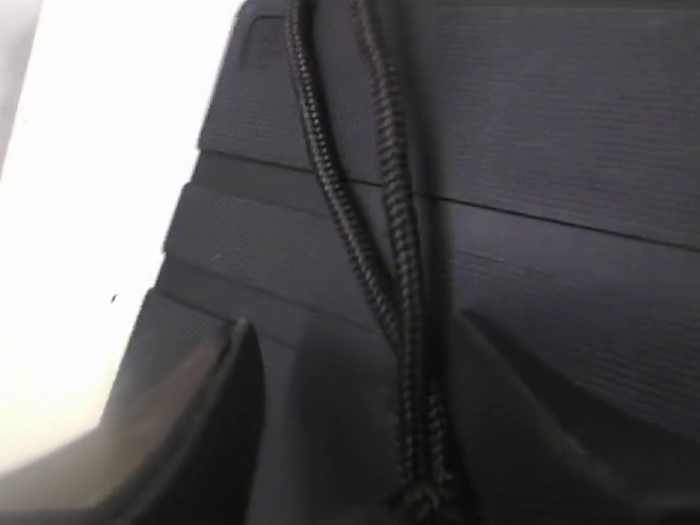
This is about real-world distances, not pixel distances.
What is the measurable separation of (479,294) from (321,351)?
0.042m

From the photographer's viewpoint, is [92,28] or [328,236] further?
[92,28]

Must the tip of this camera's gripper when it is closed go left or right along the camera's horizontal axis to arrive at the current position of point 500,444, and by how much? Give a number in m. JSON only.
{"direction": "right", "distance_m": 0.024}

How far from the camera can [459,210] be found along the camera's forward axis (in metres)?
0.125

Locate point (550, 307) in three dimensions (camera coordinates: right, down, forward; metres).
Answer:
(0.042, 0.014, 0.111)

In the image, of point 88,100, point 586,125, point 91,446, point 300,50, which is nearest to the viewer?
point 91,446

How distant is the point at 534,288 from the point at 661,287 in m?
0.023

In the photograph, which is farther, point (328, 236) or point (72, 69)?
point (72, 69)

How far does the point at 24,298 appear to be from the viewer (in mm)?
310

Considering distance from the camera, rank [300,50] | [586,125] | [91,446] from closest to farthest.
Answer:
[91,446] < [586,125] < [300,50]

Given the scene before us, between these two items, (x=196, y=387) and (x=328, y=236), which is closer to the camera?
(x=196, y=387)

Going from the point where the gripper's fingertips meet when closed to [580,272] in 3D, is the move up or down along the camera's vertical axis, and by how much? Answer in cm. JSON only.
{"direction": "up", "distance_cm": 2.5}

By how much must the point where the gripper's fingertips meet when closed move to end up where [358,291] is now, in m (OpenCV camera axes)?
(0.001, -0.019, 0.012)

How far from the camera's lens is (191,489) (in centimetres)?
7.7

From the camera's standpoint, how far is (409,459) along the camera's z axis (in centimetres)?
11.0

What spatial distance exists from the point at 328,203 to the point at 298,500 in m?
0.072

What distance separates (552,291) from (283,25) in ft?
0.357

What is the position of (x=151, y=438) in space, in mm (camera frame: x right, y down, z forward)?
(-25, 26, 70)

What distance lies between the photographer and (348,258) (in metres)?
0.134

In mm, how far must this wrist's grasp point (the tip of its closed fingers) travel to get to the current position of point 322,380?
15

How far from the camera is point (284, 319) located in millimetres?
141

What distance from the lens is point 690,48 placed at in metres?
0.108

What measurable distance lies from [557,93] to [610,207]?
28mm

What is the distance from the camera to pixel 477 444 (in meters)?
0.102

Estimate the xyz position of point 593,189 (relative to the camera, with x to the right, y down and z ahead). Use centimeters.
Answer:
(5.1, -1.0, 11.2)

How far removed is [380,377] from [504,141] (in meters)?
0.061

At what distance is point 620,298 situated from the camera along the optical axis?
0.346ft
